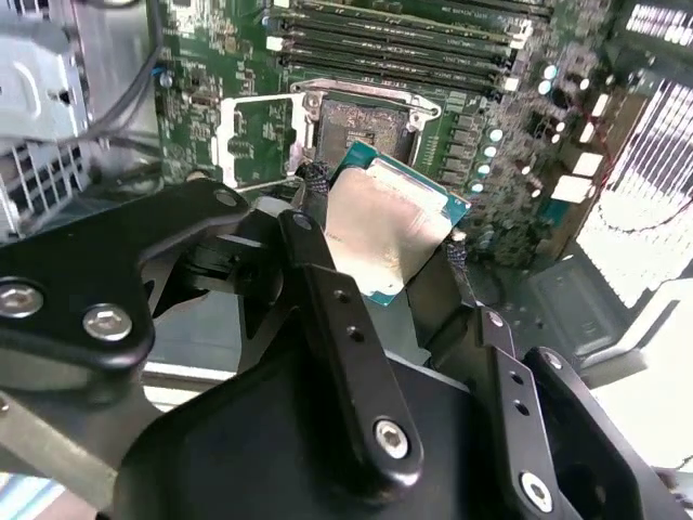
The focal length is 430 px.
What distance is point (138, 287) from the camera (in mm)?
69

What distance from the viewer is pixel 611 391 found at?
233 millimetres

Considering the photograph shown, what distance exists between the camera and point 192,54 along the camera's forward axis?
0.276 m

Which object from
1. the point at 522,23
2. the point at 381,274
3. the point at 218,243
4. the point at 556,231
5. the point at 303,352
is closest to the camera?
the point at 303,352

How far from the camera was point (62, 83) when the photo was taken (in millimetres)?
209

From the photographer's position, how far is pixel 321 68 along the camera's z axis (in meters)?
0.277

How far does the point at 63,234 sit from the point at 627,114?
12.19 inches

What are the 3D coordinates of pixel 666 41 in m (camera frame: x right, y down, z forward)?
(0.163, -0.110, 0.216)

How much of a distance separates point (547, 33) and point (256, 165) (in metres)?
0.211

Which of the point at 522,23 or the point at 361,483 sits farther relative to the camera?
the point at 522,23

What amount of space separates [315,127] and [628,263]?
21.6 centimetres

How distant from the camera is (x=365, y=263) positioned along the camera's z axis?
0.154 m

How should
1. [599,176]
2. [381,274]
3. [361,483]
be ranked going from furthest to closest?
[599,176] → [381,274] → [361,483]

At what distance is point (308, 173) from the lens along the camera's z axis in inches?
5.48

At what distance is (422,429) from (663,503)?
0.162 ft

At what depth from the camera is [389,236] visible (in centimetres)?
14.8

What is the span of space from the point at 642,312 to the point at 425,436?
0.206m

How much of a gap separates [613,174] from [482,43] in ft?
0.392

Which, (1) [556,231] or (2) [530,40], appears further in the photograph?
(1) [556,231]

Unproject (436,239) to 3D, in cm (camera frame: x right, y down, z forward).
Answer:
(3.2, -0.6, 14.8)

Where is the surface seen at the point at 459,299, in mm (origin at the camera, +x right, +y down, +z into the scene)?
(34, 12, 129)

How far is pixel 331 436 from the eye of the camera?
0.209 feet

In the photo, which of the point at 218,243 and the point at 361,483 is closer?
the point at 361,483
